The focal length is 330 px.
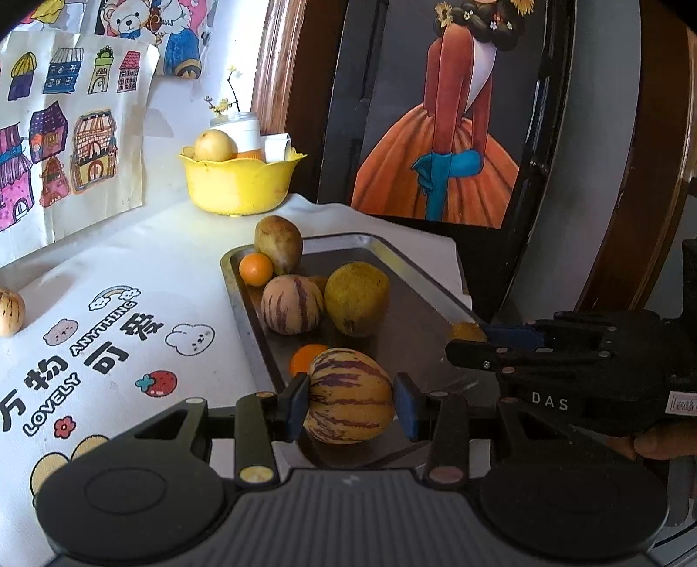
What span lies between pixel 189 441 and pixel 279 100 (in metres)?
0.611

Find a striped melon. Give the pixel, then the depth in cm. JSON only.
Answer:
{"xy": [348, 394], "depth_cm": 14.7}

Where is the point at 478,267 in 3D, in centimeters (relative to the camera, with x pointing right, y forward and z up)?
(48.2, 115.9, 13.3)

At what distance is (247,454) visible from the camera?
0.067 meters

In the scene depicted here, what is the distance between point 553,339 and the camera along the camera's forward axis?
7.62 inches

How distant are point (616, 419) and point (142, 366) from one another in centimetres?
28.4

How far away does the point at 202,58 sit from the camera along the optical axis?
0.403 metres

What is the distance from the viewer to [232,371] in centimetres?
21.5

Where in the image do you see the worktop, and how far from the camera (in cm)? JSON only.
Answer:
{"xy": [130, 261], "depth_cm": 31.8}

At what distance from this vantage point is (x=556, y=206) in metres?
1.153

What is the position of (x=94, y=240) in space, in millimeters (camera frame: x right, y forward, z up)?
(-351, 332, 84)

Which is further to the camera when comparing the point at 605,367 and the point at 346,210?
the point at 346,210

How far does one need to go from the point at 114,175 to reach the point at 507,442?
502mm

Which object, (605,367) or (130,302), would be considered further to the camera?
(130,302)

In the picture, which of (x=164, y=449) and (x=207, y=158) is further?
(x=207, y=158)

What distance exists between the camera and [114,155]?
0.319 metres

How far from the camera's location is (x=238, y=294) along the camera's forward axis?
0.282 metres

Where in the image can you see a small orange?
(307, 356)

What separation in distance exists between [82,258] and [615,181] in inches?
56.58

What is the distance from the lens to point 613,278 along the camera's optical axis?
678 millimetres

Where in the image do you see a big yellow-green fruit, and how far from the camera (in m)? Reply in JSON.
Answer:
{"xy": [357, 299], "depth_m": 0.243}
